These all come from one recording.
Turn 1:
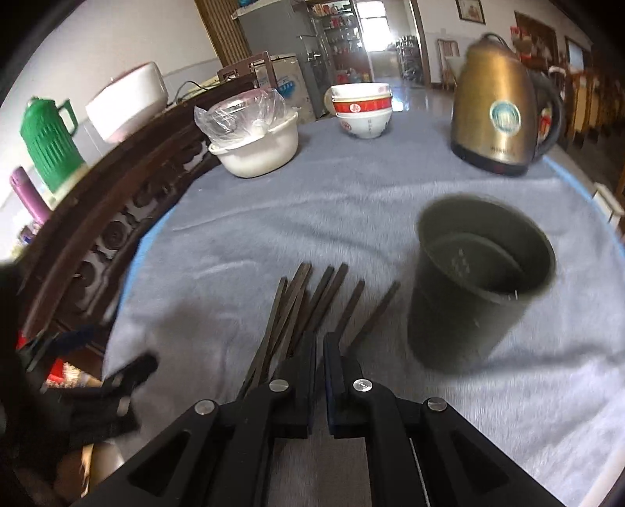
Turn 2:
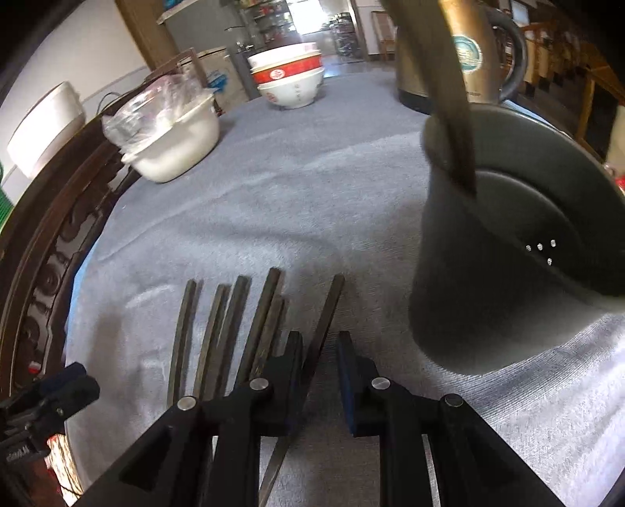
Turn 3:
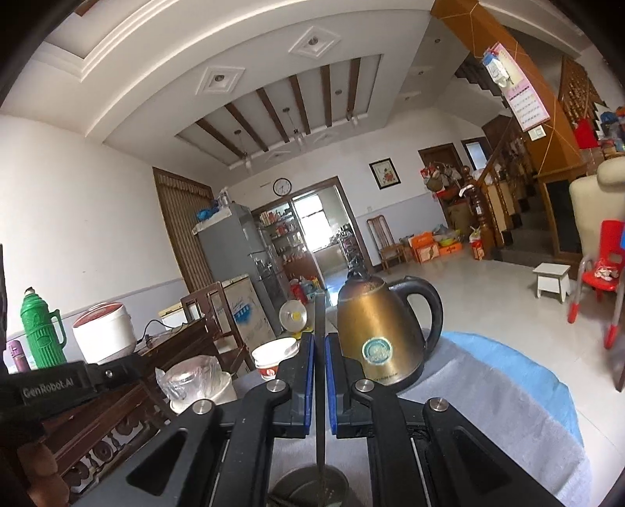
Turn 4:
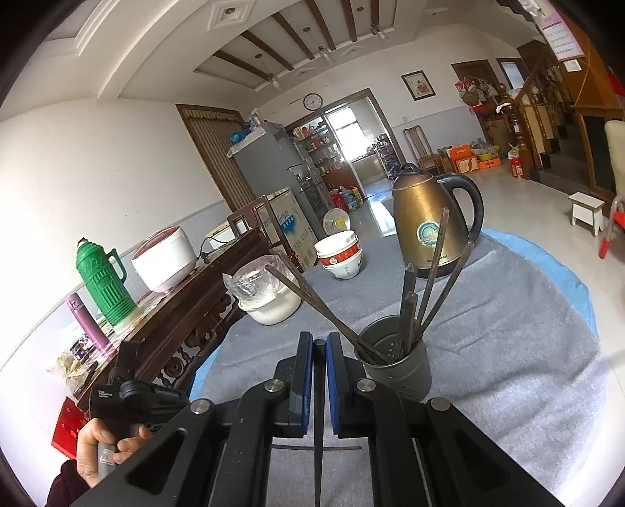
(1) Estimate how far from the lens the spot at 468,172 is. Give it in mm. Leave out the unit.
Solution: 3124
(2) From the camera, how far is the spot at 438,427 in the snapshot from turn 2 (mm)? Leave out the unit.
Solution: 63
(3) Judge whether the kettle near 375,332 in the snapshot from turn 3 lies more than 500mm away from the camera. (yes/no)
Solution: No
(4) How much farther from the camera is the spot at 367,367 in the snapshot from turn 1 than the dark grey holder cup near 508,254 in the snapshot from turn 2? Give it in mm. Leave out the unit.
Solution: 138
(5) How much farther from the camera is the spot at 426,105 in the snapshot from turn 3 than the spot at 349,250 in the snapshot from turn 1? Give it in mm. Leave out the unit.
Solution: 3547
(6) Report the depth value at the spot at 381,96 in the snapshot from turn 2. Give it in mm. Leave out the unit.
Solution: 298
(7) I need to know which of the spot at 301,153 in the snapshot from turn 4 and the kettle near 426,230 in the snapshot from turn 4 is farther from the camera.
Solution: spot at 301,153 in the snapshot from turn 4
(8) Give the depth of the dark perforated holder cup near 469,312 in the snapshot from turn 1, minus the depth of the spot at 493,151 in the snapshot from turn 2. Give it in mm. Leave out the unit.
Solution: 24
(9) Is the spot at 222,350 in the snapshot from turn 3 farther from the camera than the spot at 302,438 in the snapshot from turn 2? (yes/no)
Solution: Yes
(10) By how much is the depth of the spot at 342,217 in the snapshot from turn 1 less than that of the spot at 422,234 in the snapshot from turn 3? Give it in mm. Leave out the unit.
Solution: 3643
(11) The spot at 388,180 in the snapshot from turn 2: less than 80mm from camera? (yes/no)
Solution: No
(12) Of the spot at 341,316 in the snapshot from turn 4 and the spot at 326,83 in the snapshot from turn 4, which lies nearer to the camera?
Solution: spot at 341,316 in the snapshot from turn 4
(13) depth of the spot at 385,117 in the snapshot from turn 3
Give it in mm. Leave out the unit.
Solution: 3679
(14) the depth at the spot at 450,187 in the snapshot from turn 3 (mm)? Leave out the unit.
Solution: 4236
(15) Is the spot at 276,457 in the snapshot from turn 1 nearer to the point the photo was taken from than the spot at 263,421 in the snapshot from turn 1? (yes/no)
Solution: No
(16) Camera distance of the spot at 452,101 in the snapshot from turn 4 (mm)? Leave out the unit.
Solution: 3045
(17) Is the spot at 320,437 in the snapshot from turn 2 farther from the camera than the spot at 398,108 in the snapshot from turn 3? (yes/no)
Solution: No
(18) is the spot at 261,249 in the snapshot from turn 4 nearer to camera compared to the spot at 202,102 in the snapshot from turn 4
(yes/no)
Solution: Yes
